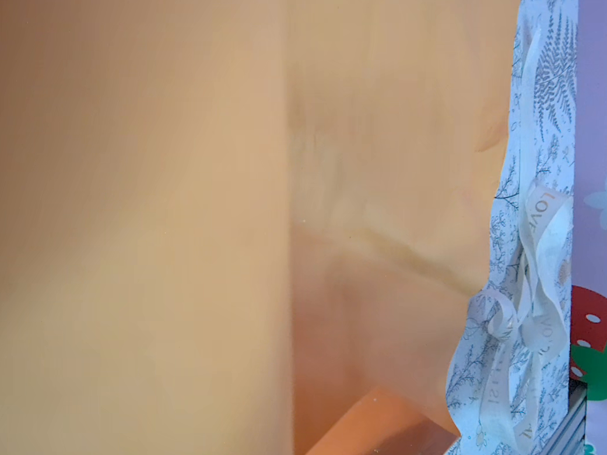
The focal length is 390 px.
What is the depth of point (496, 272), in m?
0.332
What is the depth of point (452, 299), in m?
0.277
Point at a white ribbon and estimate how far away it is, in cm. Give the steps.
Location: (529, 320)
Edges: (522, 453), (532, 42)
Apparent size = √((532 - 522)² + (453 - 42)²) = 411 px
True size ≈ 34.8 cm
Depth = focal length · true size / apparent size = 390 · 34.8 / 411 = 33.0 cm
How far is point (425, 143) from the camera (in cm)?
22.2
